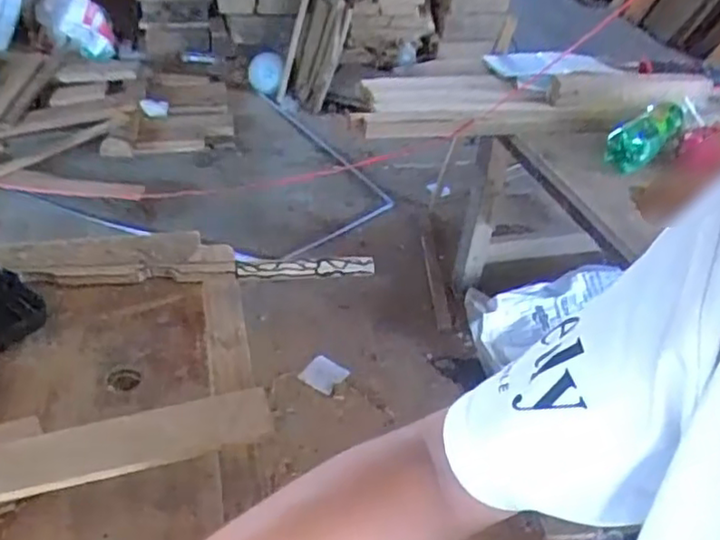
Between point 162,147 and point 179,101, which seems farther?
point 179,101

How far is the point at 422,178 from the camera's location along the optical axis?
2335 millimetres

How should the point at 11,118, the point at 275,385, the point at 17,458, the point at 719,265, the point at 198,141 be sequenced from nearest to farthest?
the point at 719,265 → the point at 17,458 → the point at 275,385 → the point at 11,118 → the point at 198,141

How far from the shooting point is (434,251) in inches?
77.21

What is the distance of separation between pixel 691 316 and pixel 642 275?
40mm

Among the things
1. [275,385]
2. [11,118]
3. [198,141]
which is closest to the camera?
[275,385]

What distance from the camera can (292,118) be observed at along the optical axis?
8.346ft

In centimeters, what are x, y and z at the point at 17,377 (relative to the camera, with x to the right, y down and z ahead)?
(-24.6, 7.7, 48.1)

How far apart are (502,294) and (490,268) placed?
14.1 cm

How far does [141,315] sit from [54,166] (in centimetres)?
185.7

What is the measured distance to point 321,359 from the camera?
170.3 cm

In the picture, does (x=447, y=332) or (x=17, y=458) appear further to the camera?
(x=447, y=332)

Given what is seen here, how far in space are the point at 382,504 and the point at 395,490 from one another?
1.2 centimetres

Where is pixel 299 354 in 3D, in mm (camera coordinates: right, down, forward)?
(-154, 217, 1711)

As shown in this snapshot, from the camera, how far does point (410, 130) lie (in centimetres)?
137.2

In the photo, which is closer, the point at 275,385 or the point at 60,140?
the point at 275,385

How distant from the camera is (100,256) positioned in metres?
0.584

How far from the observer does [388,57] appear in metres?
2.757

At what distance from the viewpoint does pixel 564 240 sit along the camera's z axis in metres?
1.853

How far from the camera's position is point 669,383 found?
0.276m

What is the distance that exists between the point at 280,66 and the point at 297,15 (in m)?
0.214

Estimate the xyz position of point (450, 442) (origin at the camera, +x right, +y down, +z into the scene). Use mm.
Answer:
(50, 95, 368)

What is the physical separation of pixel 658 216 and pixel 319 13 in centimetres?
190.8
